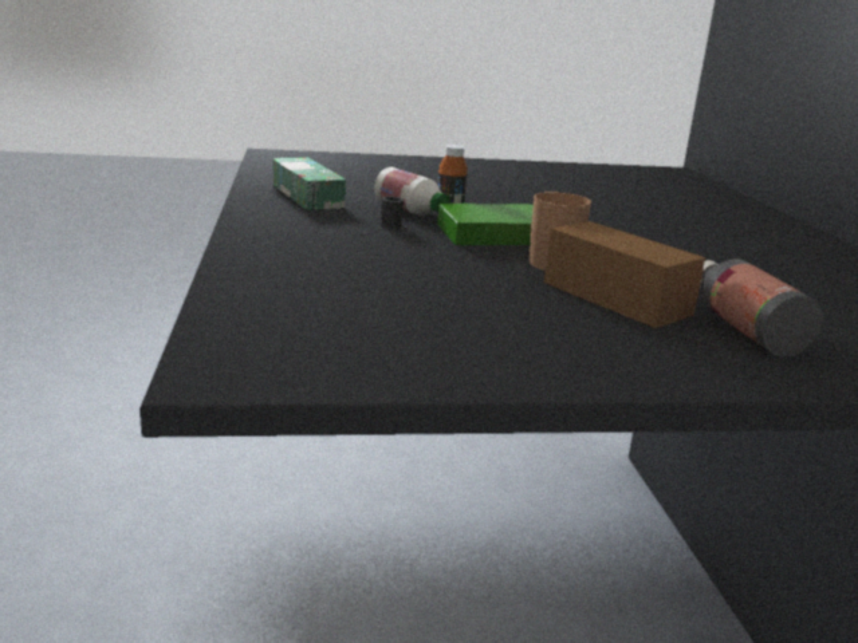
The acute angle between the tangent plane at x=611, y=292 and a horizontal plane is 90°.
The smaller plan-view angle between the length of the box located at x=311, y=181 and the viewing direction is 29°.
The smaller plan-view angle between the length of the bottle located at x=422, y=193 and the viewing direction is 42°.
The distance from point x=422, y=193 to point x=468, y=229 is 14.2 cm.
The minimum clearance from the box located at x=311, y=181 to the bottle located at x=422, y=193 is 5.3 cm.
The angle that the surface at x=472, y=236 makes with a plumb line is 0°.
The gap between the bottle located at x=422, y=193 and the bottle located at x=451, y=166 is 1.0 cm.
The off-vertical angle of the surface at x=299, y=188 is 0°.
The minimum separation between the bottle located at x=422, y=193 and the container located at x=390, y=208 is 3.8 cm.
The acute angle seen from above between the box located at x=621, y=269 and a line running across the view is 51°.
